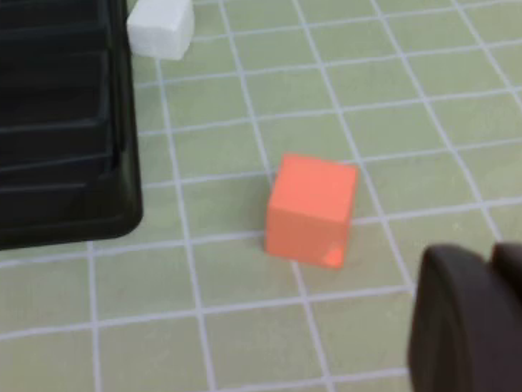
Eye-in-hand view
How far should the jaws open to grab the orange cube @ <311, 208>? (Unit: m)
0.038 meters.
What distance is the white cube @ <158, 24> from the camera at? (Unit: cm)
53.8 centimeters.
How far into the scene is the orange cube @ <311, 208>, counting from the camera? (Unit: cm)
40.8 centimeters.
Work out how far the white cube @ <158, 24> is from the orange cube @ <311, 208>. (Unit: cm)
17.5 centimeters.
